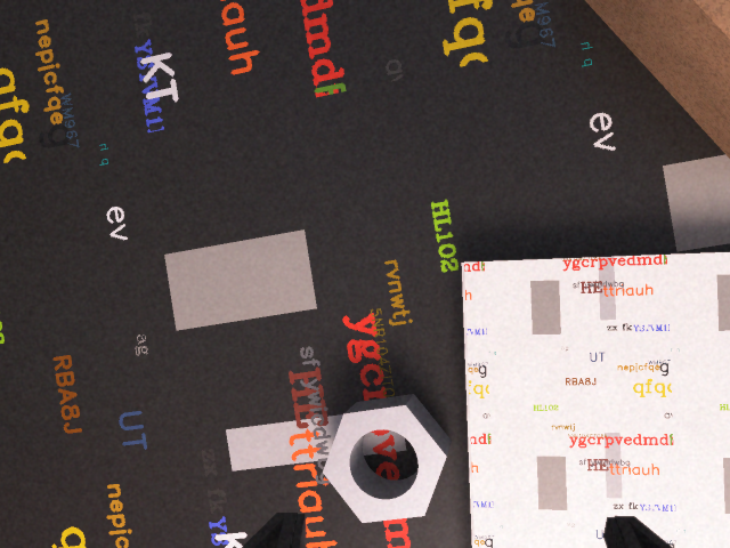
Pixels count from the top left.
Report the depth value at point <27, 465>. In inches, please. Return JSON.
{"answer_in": 11.0}
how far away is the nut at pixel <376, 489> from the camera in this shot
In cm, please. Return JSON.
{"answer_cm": 23.5}
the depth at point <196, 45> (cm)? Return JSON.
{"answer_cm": 26.1}
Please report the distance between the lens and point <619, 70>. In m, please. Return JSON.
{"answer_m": 0.227}
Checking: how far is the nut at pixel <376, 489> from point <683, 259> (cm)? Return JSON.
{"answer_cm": 13.2}
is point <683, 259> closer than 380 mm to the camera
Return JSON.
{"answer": true}
